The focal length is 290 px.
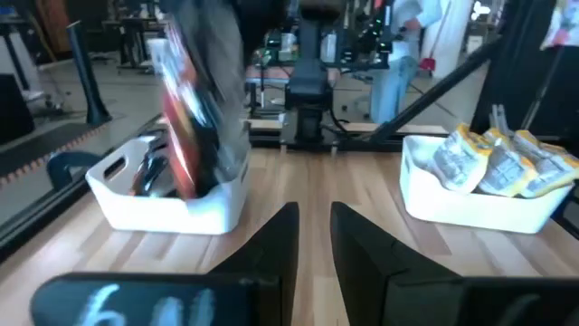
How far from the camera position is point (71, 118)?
3.341 m

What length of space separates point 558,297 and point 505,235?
456 mm

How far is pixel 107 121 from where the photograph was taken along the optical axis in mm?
3271

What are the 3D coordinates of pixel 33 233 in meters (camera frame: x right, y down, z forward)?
(-0.340, 0.089, 0.381)

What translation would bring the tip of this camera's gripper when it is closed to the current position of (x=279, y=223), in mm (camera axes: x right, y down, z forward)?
(-14, -2, -25)

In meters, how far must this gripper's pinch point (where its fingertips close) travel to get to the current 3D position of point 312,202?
0.362

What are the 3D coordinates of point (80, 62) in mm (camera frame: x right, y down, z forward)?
(-2250, -1100, 3083)

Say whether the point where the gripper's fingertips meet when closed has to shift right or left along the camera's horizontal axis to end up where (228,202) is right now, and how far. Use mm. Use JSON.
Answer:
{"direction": "left", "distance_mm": 89}

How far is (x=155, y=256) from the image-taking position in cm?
35.5

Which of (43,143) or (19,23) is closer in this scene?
(43,143)

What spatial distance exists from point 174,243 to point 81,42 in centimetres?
364.1

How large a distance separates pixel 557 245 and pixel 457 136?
0.193 m

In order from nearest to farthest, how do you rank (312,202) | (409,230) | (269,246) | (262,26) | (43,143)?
(269,246) → (262,26) → (409,230) → (312,202) → (43,143)

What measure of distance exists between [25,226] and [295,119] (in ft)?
1.758

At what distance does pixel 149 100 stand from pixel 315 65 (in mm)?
4087

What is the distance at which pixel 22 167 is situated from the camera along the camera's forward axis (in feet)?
7.539

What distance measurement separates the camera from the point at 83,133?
9.710 ft

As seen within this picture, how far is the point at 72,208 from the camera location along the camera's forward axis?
43.8cm

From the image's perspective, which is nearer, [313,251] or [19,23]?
[313,251]

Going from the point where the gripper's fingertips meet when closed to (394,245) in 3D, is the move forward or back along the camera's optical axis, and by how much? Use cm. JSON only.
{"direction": "back", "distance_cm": 3.8}

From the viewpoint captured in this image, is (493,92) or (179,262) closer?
(179,262)

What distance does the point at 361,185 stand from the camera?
51.8cm

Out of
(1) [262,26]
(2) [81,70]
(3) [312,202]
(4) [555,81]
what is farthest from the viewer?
(2) [81,70]

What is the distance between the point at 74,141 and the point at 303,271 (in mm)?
3225

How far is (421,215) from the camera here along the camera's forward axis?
1.405 feet

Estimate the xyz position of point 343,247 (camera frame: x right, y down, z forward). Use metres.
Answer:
(0.015, 0.024, 0.087)

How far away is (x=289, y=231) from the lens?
7.9cm
